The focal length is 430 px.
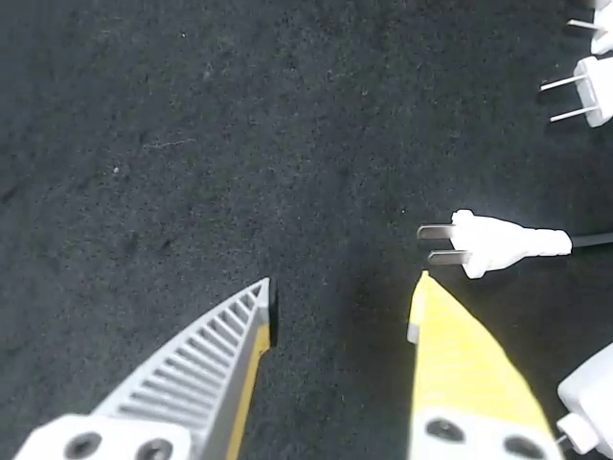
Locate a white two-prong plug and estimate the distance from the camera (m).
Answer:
[493, 244], 0.149 m

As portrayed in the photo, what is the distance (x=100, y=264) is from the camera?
0.558 feet

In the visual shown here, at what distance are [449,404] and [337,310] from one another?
0.266 feet

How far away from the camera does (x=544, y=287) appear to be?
15.9 cm

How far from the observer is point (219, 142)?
171 mm

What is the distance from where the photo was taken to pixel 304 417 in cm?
16.0

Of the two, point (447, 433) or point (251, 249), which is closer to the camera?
point (447, 433)

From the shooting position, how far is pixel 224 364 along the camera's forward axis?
0.302 ft

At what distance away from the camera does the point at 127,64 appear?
0.579 ft

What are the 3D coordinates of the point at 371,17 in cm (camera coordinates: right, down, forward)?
(2.9, -8.1, 17.2)

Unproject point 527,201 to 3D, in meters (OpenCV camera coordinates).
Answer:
(0.086, -0.009, 0.163)

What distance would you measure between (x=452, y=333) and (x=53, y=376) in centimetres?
14.8

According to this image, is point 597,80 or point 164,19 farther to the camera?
point 164,19

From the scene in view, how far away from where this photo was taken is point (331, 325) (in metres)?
0.163

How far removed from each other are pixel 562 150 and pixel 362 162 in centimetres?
7.4

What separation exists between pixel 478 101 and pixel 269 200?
88 millimetres

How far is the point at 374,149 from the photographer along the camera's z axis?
168 millimetres

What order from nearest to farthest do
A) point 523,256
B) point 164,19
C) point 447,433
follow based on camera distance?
point 447,433 → point 523,256 → point 164,19
